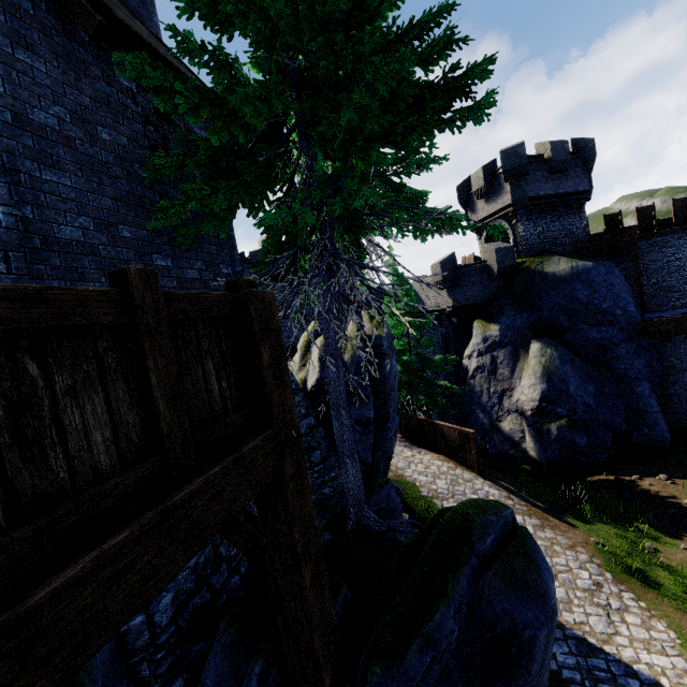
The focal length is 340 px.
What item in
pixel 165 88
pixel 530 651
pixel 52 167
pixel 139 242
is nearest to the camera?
pixel 530 651

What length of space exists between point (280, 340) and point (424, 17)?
12.5ft

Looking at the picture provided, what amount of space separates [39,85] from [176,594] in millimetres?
6876

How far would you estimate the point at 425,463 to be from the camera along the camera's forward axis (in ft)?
52.0

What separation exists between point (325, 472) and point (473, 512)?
4813 millimetres

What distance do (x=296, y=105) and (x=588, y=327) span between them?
64.1ft

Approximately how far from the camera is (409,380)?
67.5 feet

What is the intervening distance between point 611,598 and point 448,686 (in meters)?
9.77

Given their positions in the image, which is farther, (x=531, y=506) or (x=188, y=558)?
(x=531, y=506)

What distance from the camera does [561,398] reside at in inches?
662

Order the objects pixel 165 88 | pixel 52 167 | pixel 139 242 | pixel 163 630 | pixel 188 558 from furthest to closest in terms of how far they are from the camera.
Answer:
1. pixel 139 242
2. pixel 52 167
3. pixel 163 630
4. pixel 165 88
5. pixel 188 558

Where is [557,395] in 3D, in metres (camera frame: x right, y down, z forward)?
(10.56, 2.57, 16.94)

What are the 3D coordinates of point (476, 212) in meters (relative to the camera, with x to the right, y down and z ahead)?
(9.84, -9.76, 25.48)

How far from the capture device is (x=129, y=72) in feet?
11.7

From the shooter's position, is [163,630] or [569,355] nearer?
[163,630]

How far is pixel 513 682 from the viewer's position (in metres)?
3.24

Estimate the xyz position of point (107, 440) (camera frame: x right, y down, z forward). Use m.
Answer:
(-1.04, 0.43, 1.52)

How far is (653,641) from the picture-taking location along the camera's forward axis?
8172mm

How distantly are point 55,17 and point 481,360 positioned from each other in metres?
20.6

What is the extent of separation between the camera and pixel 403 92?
3982 mm

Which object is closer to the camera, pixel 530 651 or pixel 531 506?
pixel 530 651

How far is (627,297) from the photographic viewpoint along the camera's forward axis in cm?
1869

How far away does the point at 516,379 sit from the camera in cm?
1875
